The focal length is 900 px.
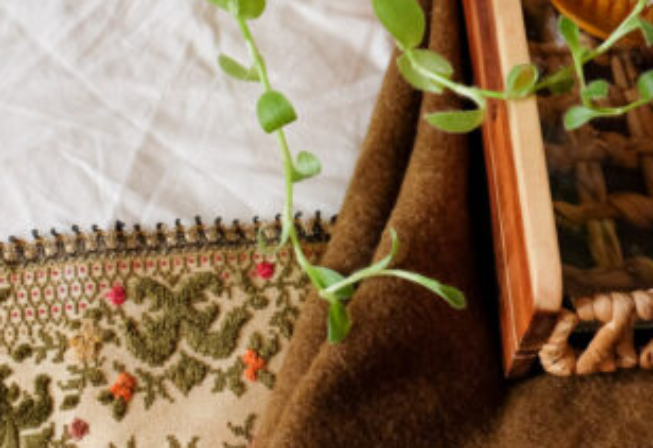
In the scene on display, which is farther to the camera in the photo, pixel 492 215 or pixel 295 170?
pixel 492 215

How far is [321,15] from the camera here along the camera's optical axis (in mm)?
691

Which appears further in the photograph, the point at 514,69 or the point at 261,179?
the point at 261,179

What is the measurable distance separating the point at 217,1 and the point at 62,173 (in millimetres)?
251

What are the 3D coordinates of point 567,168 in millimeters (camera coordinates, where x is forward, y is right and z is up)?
(520, 140, 32)

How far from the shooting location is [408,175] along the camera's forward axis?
564mm

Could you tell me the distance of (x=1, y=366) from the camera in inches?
23.8

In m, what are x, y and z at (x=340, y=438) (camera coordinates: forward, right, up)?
(0.49, 0.01, -0.12)

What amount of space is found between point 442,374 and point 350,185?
143mm

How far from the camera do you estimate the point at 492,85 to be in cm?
54

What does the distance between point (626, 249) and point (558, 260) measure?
76 mm

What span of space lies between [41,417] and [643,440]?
1.24 feet

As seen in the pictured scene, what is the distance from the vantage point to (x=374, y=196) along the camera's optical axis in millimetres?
578

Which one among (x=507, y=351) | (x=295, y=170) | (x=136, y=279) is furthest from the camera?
(x=136, y=279)

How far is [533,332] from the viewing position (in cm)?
47

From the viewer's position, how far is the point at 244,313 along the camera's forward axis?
2.03ft

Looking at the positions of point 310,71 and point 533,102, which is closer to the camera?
point 533,102

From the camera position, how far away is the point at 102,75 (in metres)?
0.67

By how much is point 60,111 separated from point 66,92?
17mm

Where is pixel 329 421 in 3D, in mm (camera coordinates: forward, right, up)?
(494, 2, -109)

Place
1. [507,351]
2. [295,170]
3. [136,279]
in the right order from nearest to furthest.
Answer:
[295,170], [507,351], [136,279]

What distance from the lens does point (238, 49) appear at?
2.22ft

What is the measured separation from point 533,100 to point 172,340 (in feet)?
0.96
